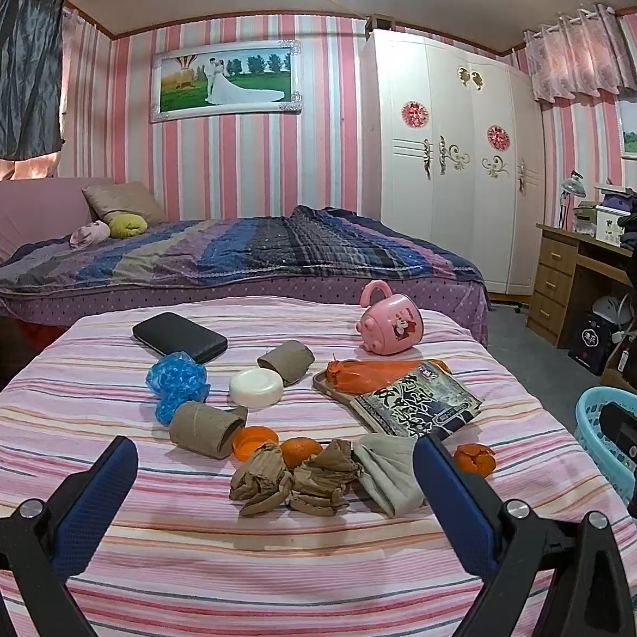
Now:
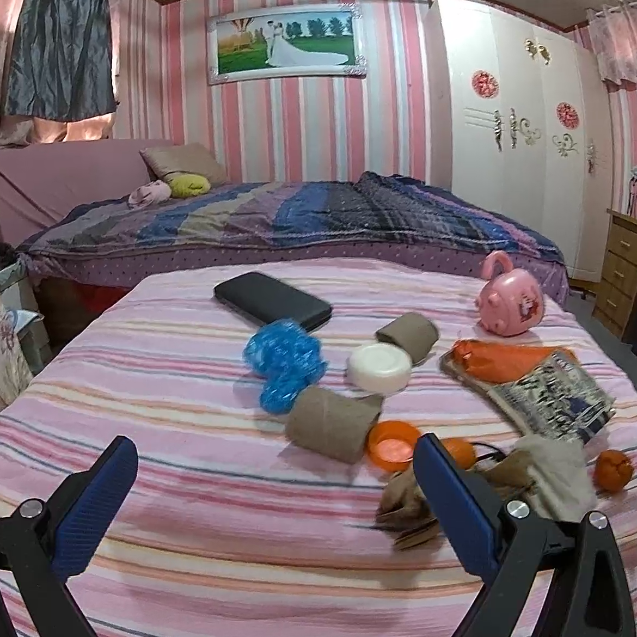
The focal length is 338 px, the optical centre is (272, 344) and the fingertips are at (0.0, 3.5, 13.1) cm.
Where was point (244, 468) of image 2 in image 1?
[140, 463]
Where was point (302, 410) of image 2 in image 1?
[180, 420]
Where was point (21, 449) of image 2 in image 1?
out of view
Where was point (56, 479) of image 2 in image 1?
[10, 477]
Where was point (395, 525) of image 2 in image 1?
[241, 501]
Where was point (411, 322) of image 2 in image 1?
[288, 349]
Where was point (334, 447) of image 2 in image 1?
[202, 447]
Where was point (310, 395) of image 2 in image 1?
[186, 408]
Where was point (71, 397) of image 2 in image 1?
[17, 418]
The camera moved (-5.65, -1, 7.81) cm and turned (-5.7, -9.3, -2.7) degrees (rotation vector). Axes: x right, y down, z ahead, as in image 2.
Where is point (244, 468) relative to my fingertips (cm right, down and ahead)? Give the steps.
In image 1: (140, 463)
Lens distortion: too large to triangulate
Depth ≈ 21.5 cm
Right of the camera ≈ -1.9 cm
Down from the camera ≈ 8.3 cm
Offset = (right, down, depth) - fingertips = (-1.9, 8.3, 21.5) - (0.0, 3.5, 13.1) = (-1.9, 4.8, 8.4) cm
Between the fingers? no
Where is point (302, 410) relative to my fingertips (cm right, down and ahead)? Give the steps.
In image 1: (180, 420)
Lens distortion: too large to triangulate
Depth ≈ 22.0 cm
Right of the camera = (x - centre x) * depth / focal length = (302 - 272) * 22.0 / 338 = 2.0 cm
Down from the camera = (y - centre y) * depth / focal length = (410 - 344) * 22.0 / 338 = 4.3 cm
Offset = (right, down, depth) - fingertips = (2.0, 4.3, 22.0) - (0.0, 3.5, 13.1) = (2.0, 0.8, 8.9) cm
Between the fingers? no
